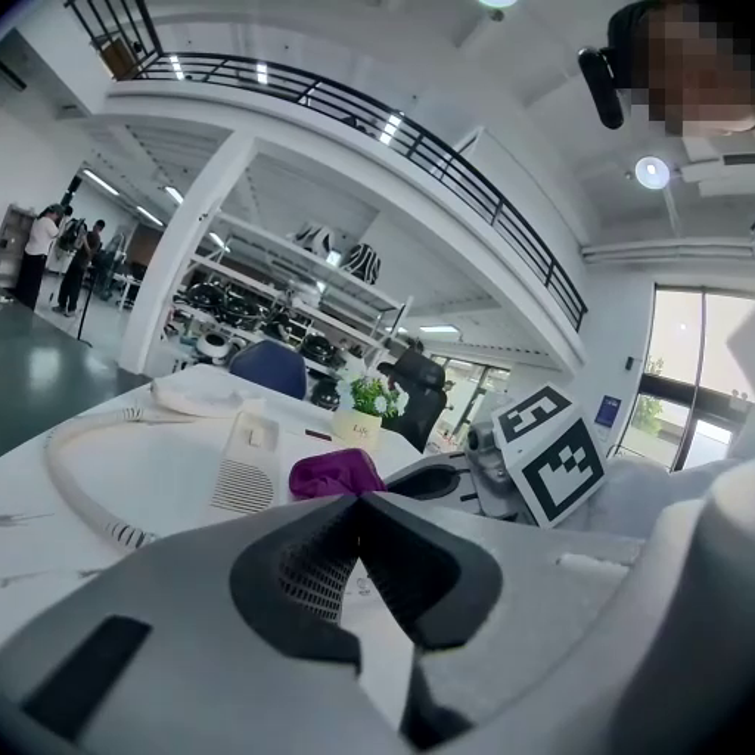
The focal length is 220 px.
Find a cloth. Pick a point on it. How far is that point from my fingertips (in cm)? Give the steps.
Where the fingertips would meet: at (373, 481), depth ≈ 11.0 cm
Cloth: at (335, 475), depth ≈ 18.6 cm
Ahead = object depth − fingertip depth = 18.6 − 11.0 = 7.6 cm
Right of the fingertips ≈ -2.8 cm
Down from the fingertips ≈ 3.2 cm
Total distance = √(ahead² + right² + down²) = √(7.6² + (-2.8)² + 3.2²) = 8.7 cm
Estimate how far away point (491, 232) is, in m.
1.861
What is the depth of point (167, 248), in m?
1.326
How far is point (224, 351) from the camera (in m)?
1.857
